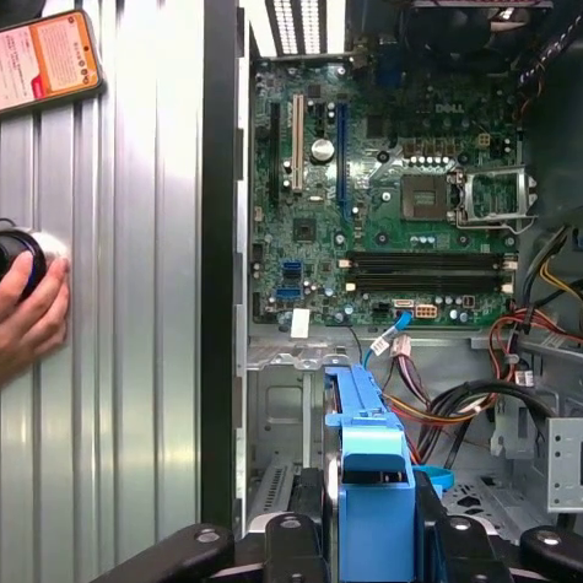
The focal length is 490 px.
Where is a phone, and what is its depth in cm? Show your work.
Position in the image: (20, 68)
Edges: (3, 31), (23, 107)
Apparent size = sqrt((23 - 3)**2 + (107 - 31)**2) = 79 px
True size ~ 7.8 cm
Distance from the camera = focal length * true size / apparent size = 490 * 7.8 / 79 = 48.4 cm
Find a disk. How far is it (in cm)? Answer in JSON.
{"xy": [370, 454], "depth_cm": 13.1}
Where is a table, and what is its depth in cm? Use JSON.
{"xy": [124, 308], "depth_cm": 46.8}
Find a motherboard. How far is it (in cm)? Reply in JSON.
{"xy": [394, 209], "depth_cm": 45.1}
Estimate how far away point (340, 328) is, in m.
0.454
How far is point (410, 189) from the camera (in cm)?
44.8
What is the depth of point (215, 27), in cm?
29.2
